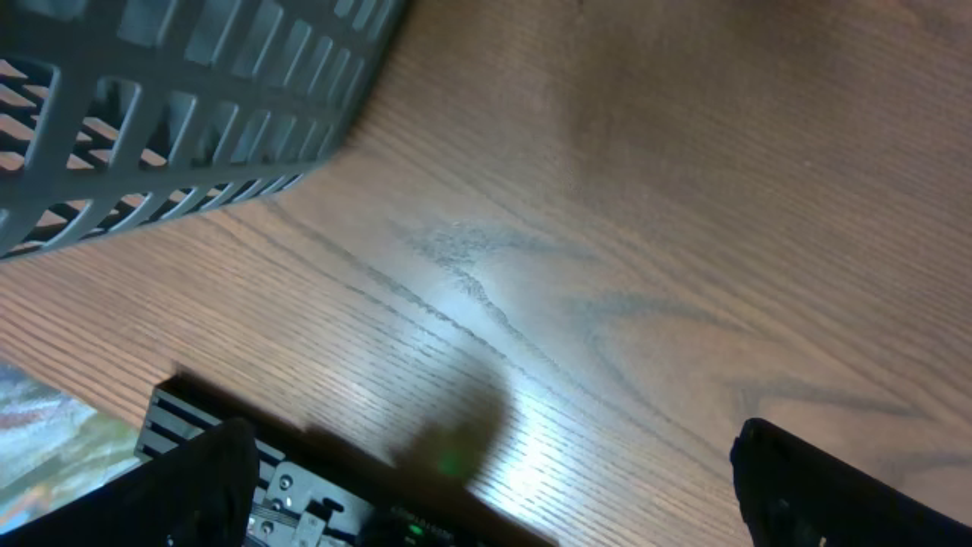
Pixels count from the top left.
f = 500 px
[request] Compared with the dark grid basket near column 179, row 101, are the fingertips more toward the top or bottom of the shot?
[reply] Bottom.
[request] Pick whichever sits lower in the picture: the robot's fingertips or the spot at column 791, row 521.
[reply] The spot at column 791, row 521.
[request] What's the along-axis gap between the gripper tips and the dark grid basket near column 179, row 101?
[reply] 0.089 m.
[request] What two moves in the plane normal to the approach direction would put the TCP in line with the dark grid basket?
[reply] 0.095 m to the left and 0.054 m up.
